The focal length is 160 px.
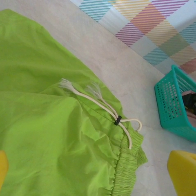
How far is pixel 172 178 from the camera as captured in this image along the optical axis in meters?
0.09

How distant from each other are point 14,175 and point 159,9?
0.62 metres

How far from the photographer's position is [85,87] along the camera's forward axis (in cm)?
35.4

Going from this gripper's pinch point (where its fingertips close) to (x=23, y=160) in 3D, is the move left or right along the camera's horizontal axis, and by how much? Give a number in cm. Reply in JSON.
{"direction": "left", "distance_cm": 10.1}

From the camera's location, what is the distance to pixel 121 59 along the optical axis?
0.60 m

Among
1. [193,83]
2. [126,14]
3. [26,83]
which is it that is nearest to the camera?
[26,83]

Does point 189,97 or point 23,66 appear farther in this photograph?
point 189,97

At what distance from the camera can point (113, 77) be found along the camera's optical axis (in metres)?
0.52

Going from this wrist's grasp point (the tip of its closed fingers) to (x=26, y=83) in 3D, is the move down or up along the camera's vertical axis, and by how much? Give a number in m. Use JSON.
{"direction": "up", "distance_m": 0.064}

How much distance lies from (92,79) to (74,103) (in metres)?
0.11

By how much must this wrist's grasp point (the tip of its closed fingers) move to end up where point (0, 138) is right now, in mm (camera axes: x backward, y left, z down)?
(-113, 125, 19)

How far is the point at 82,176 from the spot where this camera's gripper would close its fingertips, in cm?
19.2

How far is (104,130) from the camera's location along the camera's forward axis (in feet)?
1.12

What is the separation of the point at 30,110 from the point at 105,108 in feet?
0.53

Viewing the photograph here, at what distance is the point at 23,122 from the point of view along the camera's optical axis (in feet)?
0.73

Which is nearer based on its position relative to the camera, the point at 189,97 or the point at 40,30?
the point at 40,30

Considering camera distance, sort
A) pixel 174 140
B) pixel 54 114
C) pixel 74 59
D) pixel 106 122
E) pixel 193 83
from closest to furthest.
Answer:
pixel 54 114 < pixel 106 122 < pixel 74 59 < pixel 174 140 < pixel 193 83

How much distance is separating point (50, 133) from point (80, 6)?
0.47 meters

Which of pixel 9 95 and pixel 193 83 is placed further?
pixel 193 83

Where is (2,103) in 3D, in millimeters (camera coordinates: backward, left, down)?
(-218, 135, 7)

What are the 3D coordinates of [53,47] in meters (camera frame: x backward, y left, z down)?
(-0.366, 0.104, -0.117)

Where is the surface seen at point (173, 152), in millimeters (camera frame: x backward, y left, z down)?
(-92, -42, 30)

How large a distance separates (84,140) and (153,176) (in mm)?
303

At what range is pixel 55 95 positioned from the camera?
0.932 ft

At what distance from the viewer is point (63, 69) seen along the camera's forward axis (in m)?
0.35

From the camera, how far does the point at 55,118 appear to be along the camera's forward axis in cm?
25.6

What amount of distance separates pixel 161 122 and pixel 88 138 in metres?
0.40
